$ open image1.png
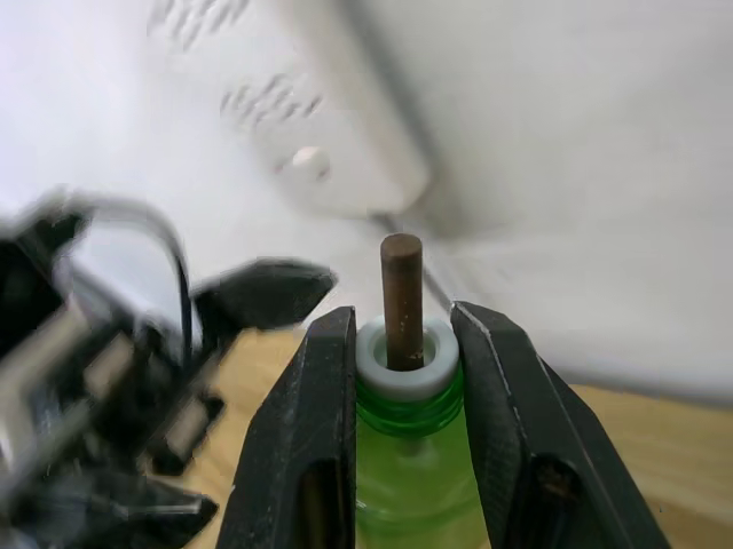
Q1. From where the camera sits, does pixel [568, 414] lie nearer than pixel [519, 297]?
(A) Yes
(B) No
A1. (A)

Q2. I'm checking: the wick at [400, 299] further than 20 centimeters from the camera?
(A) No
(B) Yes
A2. (A)

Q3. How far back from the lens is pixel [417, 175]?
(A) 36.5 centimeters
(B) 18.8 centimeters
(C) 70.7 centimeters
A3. (B)

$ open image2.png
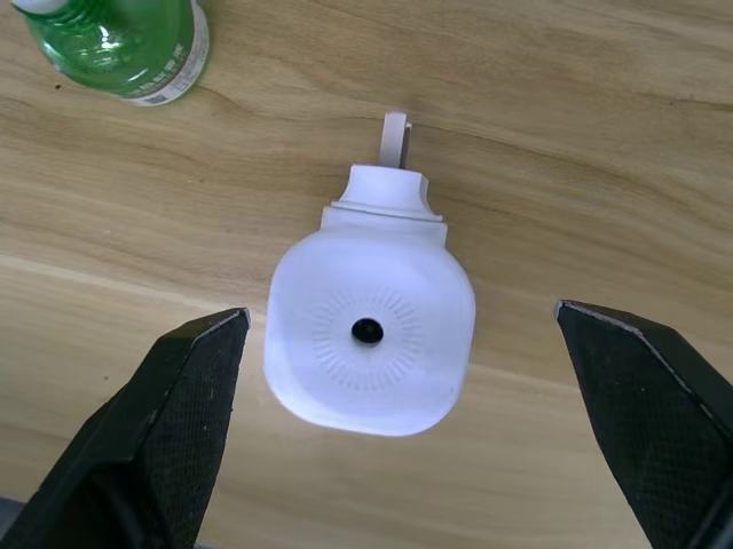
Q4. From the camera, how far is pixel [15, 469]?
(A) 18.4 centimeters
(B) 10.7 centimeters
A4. (A)

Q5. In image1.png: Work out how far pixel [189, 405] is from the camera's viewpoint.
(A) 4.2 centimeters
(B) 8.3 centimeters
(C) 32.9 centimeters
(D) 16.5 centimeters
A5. (D)

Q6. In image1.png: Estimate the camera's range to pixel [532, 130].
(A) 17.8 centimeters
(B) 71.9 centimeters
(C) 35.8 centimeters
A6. (A)

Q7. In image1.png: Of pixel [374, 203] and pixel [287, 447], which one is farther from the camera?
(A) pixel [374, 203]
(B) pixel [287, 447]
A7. (A)

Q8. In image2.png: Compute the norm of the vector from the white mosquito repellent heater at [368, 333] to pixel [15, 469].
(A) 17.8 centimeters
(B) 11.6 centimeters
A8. (A)

